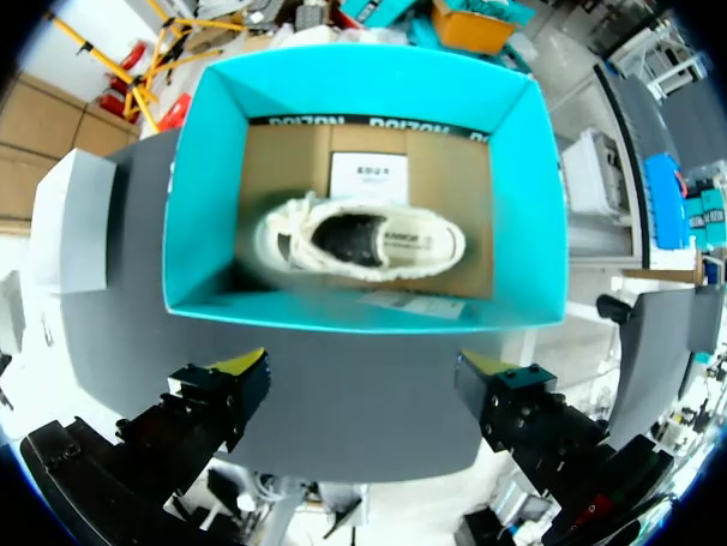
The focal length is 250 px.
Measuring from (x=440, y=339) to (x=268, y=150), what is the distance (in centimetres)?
38.5

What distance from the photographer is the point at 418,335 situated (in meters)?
0.355

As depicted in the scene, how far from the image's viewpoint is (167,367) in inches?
13.94

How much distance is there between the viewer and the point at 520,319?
0.209m

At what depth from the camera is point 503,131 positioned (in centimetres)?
28.3

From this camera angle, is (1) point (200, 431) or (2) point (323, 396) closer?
(1) point (200, 431)

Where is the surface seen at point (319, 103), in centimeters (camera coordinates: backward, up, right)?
(-28.6, 22.9, -6.0)

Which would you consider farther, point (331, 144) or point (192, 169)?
point (331, 144)

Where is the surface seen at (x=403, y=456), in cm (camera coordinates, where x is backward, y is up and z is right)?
(-36.5, -32.9, 7.1)

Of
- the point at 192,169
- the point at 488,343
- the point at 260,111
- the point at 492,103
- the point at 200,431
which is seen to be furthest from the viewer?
the point at 488,343

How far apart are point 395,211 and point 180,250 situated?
9.60 inches

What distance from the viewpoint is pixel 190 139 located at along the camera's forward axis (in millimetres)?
199

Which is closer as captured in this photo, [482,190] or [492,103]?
[492,103]

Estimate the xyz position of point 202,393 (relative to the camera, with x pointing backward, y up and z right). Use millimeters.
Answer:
(-66, -41, -54)

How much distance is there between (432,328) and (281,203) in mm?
270

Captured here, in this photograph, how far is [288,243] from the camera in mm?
285

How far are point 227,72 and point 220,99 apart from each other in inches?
1.49

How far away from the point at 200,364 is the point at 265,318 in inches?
10.99

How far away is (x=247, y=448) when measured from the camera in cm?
36.1

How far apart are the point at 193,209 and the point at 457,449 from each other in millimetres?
556

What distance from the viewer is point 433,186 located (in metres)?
0.341

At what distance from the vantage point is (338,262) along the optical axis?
10.15 inches

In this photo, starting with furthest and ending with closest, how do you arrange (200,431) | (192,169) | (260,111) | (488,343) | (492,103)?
(488,343) → (260,111) → (492,103) → (192,169) → (200,431)
